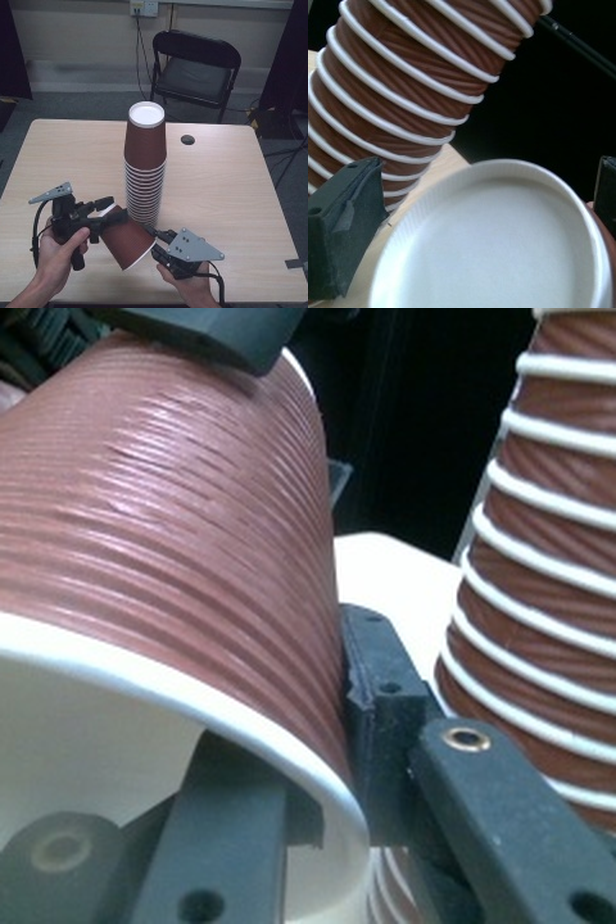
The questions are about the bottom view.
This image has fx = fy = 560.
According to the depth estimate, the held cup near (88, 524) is 7 cm from the camera.
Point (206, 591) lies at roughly 7 cm from the camera.
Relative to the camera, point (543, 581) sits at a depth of 14 cm.
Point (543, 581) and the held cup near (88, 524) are 12 cm apart.
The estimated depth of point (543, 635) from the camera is 15 cm.
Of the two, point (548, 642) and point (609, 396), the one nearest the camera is point (609, 396).
